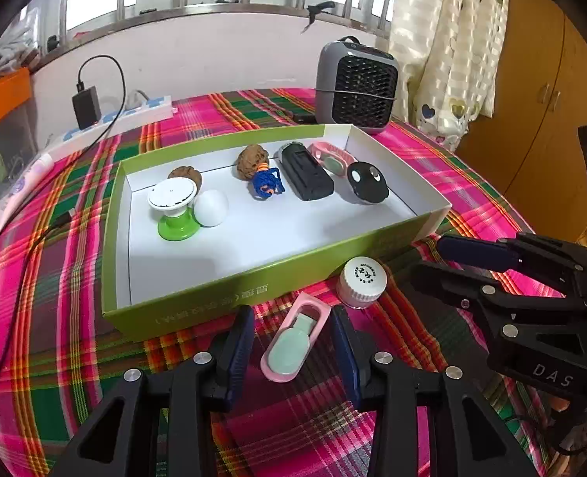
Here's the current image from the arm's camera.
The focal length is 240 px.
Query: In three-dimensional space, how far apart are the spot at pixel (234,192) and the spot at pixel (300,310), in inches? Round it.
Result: Around 5 in.
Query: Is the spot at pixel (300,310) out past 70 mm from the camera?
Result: Yes.
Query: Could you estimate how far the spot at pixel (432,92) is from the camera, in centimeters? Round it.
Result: Around 55 cm.
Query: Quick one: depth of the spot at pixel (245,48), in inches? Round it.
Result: Around 16 in.
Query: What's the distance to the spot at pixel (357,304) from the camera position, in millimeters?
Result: Around 128 mm.
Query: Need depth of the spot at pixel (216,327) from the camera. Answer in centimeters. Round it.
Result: Around 12 cm.
